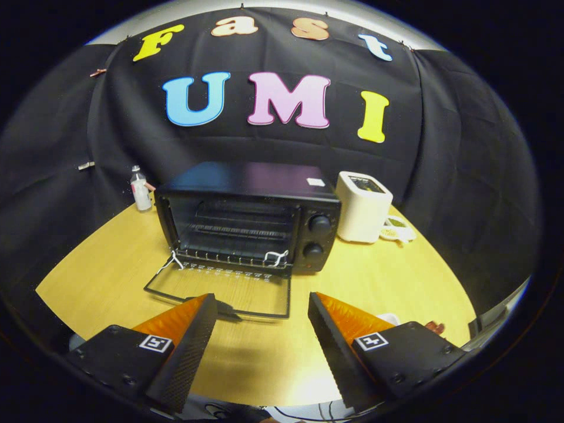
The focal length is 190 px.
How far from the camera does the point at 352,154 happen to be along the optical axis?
847 millimetres

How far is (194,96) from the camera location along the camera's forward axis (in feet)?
2.149

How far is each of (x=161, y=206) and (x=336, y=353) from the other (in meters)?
0.362

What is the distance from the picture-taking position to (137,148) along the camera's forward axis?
2.242ft

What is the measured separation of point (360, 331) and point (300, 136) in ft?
2.788

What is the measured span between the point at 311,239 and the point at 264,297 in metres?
0.144

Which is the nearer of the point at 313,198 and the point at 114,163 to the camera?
the point at 313,198

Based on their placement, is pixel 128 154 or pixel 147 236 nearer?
pixel 147 236

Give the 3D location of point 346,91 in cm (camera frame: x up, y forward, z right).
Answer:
(64.8, 69.8, 32.5)

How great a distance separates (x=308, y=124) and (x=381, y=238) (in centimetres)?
61.4

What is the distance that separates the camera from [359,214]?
0.457 m

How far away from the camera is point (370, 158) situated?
86.3 cm

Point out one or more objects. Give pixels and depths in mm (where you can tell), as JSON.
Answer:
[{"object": "small clear bottle", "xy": [140, 188]}, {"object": "toaster oven", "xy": [249, 214]}, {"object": "wire rack", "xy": [231, 232]}, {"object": "wooden counter", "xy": [102, 276], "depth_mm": 279}, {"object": "white toaster", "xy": [363, 205], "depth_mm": 442}]

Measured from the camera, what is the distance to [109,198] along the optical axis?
683 mm

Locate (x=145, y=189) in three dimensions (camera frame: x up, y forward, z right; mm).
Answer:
(96, 552, -474)

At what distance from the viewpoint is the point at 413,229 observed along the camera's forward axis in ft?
1.941

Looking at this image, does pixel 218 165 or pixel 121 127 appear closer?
pixel 218 165

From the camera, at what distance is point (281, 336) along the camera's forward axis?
9.28 inches
